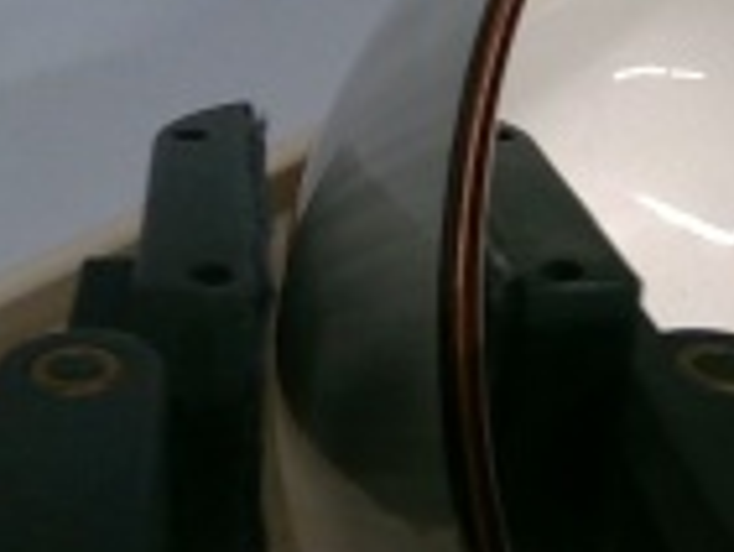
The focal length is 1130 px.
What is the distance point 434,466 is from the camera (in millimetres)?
68

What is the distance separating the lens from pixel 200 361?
0.075m

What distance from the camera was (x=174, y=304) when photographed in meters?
0.076

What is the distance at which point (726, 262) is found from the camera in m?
0.145

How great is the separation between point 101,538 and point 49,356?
0.052 ft

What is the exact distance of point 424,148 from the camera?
0.072 meters

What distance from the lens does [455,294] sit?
6.9 centimetres

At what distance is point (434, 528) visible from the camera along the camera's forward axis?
68 mm

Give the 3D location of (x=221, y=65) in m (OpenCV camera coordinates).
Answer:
(-0.018, -0.026, 0.138)

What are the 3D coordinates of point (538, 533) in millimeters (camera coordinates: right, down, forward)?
(11, 17, 79)

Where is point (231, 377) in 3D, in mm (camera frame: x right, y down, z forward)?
(-9, 7, 75)

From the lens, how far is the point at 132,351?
0.069 meters

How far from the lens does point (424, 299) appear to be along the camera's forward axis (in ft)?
0.229
